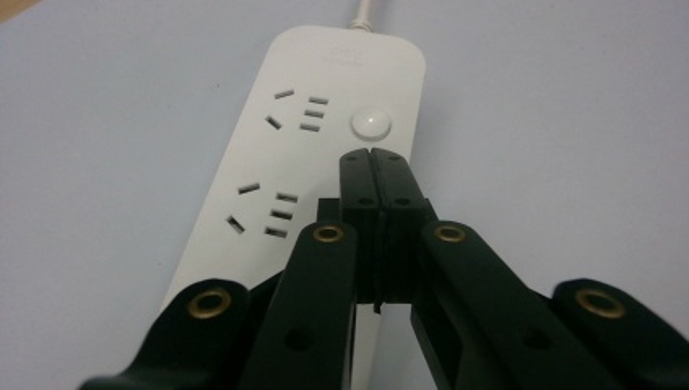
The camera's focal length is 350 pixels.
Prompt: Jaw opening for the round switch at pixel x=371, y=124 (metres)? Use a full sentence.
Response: Edge to edge, the round switch at pixel x=371, y=124 spans 0.015 m.

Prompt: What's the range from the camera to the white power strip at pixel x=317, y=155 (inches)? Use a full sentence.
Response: The distance between the lens and the white power strip at pixel x=317, y=155 is 5.2 in.

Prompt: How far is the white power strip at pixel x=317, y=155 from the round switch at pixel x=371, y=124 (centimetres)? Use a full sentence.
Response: Between the white power strip at pixel x=317, y=155 and the round switch at pixel x=371, y=124, the distance is 2.4 cm.

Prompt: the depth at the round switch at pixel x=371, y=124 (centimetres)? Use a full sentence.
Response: Measured from the camera, the round switch at pixel x=371, y=124 is 13.6 cm away.

